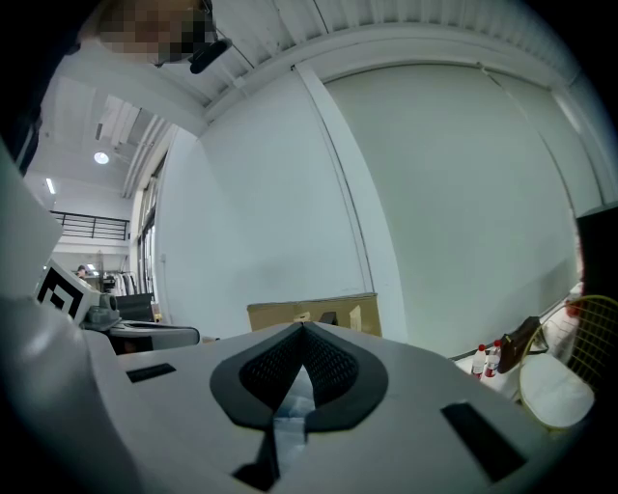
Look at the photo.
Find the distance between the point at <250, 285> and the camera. Around 70.6 centimetres
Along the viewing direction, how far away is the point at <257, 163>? Around 73.7 centimetres
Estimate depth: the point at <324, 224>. Around 57.6 centimetres
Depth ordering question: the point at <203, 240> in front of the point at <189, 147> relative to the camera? Yes
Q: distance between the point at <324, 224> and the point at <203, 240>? Around 86.5 centimetres
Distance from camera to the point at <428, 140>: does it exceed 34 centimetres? Yes
